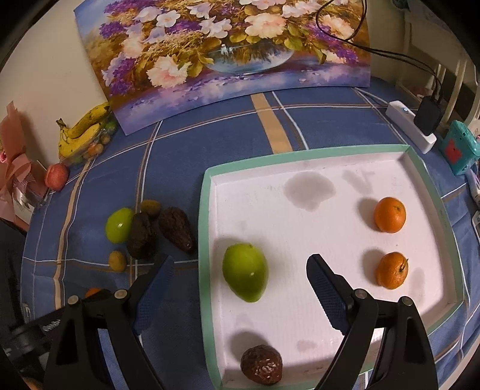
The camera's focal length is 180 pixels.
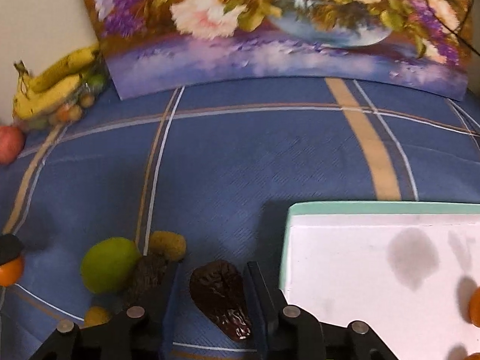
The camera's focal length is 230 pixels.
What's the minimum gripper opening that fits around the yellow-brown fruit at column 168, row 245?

1.9cm

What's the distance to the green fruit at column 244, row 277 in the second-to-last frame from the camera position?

13.8cm

